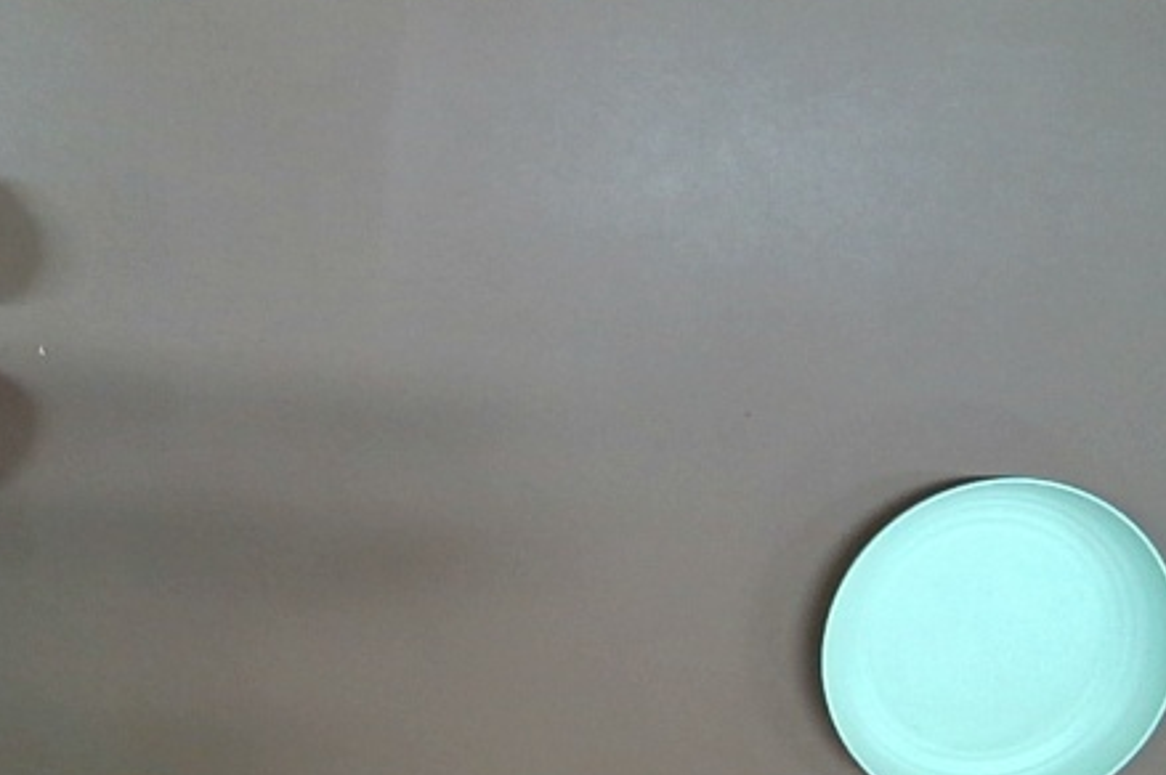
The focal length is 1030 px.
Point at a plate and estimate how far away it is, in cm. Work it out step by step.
Location: (999, 651)
Endpoints: (884, 532), (1119, 766)
Size in the image = sqrt((1119 - 884)^2 + (766 - 532)^2) = 332 px
True size: about 21.7 cm
Distance from the camera = focal length * true size / size in the image = 1030 * 21.7 / 332 = 67.3 cm
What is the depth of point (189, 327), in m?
0.64
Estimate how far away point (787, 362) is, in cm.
63.2
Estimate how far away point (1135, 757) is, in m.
0.67
